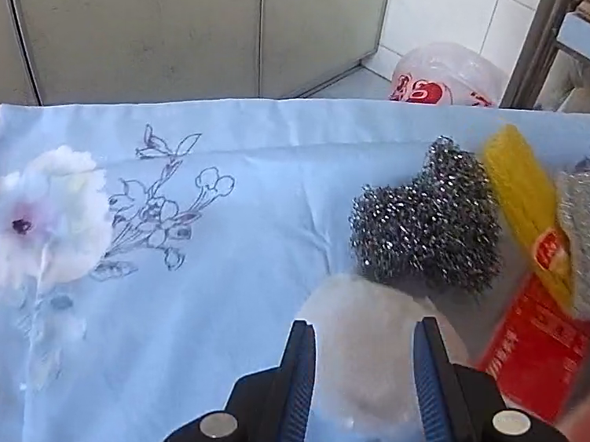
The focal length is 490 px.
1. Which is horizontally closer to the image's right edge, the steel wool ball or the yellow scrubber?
The yellow scrubber
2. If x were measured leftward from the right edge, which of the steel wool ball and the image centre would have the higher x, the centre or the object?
The centre
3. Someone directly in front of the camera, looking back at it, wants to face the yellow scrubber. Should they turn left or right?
Left
